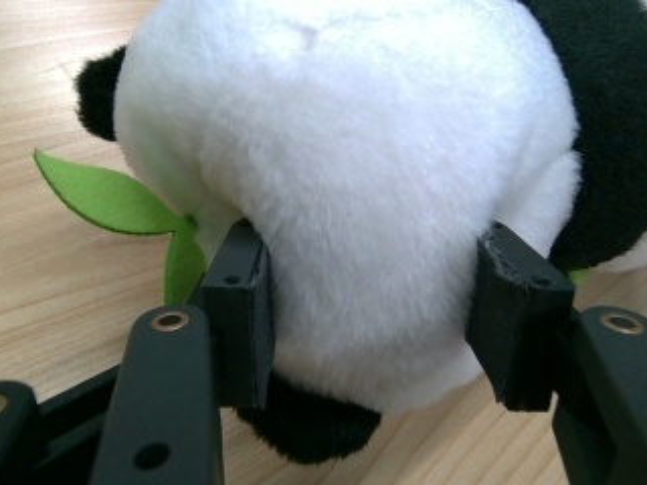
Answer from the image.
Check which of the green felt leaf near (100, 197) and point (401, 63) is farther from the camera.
The green felt leaf near (100, 197), I'd say.

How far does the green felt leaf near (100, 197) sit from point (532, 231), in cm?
The distance is about 11cm.

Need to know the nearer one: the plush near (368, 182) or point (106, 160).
The plush near (368, 182) is closest.

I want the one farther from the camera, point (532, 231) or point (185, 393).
My answer is point (532, 231).

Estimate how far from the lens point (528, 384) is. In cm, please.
Estimated at 7cm.

